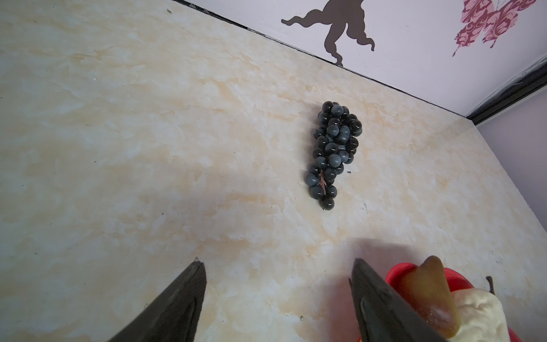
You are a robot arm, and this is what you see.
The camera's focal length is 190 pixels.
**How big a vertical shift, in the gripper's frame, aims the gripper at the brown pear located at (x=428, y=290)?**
10.1 centimeters down

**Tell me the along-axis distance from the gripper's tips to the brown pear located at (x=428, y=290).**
5.2 centimeters

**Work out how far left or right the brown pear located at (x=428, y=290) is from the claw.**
15.0 centimeters to the right

